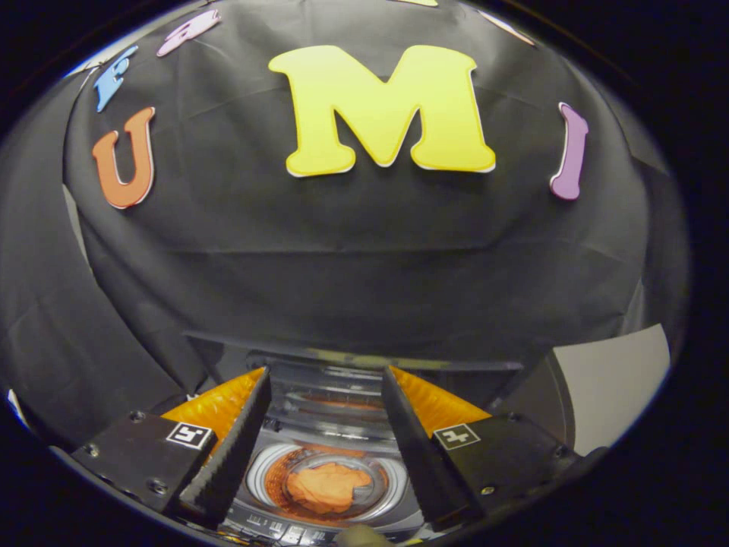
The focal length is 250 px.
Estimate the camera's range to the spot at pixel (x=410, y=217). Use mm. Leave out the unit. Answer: 433
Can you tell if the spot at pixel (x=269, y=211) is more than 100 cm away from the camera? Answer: no
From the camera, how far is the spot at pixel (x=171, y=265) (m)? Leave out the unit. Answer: 0.515
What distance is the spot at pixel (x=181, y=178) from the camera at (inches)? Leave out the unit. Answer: 14.9
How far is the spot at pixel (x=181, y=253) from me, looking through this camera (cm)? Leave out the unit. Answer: 49.3
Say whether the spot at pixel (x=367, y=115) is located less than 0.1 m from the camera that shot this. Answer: no
